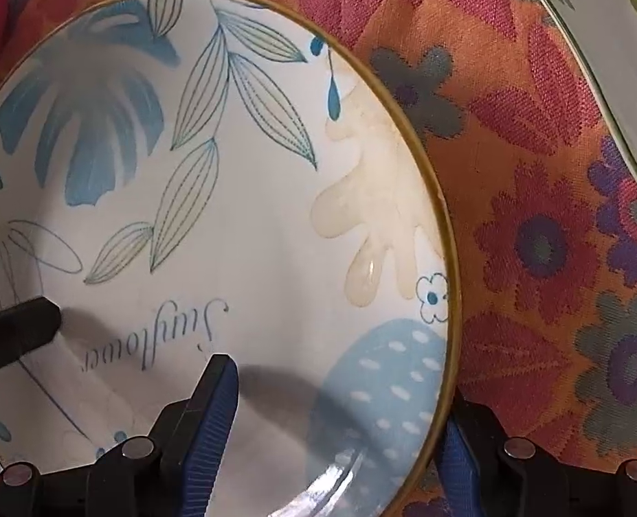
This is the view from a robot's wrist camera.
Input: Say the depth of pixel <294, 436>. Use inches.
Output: 4.2in
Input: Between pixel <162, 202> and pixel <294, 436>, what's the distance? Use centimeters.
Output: 7.7cm
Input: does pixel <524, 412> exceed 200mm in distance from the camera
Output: no
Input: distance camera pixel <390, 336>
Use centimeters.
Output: 9.4cm
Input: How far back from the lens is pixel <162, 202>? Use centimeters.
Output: 12.2cm
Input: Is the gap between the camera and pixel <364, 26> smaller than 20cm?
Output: yes
